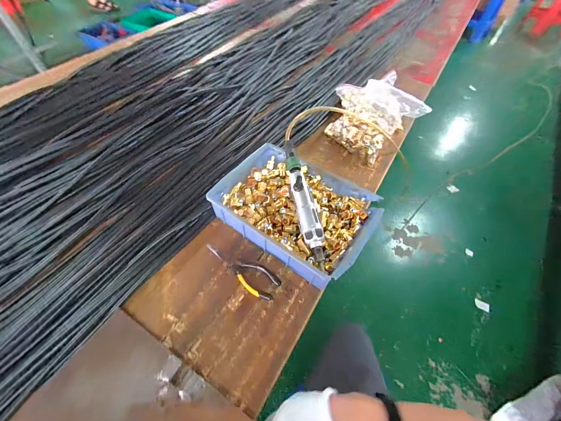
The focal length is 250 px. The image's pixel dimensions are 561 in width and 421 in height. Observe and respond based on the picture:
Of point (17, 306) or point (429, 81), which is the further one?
point (429, 81)

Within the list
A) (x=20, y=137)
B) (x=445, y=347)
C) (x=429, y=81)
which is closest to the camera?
(x=20, y=137)

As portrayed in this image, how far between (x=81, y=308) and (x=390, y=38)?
143.3 centimetres

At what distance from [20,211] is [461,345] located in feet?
5.35

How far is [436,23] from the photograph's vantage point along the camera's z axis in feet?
4.02

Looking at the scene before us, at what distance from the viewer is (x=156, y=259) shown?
19.16 inches

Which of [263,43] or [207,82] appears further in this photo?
[263,43]

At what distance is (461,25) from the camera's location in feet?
4.06

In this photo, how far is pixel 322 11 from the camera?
4.120 feet

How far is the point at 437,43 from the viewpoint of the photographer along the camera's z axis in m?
1.11

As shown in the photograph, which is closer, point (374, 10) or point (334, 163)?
point (334, 163)

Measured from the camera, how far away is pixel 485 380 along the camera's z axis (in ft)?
3.44

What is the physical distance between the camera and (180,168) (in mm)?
630

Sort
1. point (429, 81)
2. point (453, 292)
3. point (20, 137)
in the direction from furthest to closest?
point (453, 292) → point (429, 81) → point (20, 137)

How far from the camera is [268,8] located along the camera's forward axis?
1265 millimetres

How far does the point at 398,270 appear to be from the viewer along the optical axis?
1.34 meters

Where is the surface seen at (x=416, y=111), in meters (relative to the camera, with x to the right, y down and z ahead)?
(0.342, -0.249, 0.622)

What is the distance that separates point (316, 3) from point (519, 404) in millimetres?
1975

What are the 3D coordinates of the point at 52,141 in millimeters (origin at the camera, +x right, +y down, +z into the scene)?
(-606, -184, 659)

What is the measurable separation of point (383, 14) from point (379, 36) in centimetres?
32.2

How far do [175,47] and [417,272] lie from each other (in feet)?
5.03

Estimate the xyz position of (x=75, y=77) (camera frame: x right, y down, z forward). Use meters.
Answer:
(-0.684, -0.444, 0.826)

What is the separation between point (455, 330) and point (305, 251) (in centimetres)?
117.2
